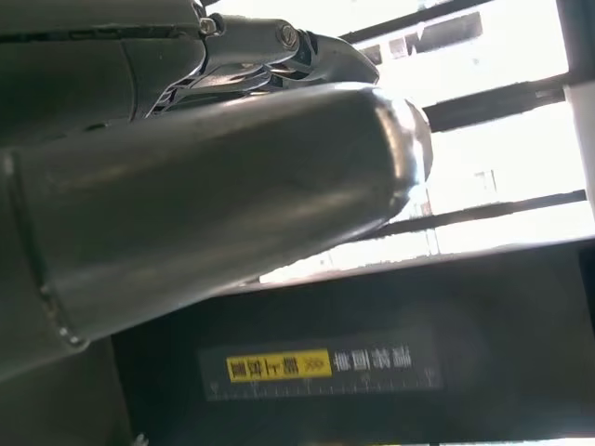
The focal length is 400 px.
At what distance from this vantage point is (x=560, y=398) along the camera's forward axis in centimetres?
30.2

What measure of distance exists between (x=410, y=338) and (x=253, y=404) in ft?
0.498

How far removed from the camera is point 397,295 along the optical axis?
324mm

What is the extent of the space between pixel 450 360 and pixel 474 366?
0.057ft

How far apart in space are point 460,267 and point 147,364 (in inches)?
11.78

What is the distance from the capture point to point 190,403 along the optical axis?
373 millimetres

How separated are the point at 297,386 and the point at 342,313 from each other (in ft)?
0.255

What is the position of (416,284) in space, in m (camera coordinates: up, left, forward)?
(-0.048, -0.091, 0.321)

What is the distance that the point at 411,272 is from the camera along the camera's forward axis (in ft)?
1.054

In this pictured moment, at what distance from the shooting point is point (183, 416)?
14.75 inches

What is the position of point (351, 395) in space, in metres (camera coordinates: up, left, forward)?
(-0.144, -0.045, 0.337)

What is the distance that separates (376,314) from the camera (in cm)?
32.9

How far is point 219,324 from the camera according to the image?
1.190 ft

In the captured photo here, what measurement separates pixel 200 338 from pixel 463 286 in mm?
230

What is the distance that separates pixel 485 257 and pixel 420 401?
0.124 m

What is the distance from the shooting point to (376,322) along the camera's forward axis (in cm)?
32.9

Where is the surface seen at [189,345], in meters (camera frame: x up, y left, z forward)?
(-0.116, 0.103, 0.371)

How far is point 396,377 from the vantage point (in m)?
0.328
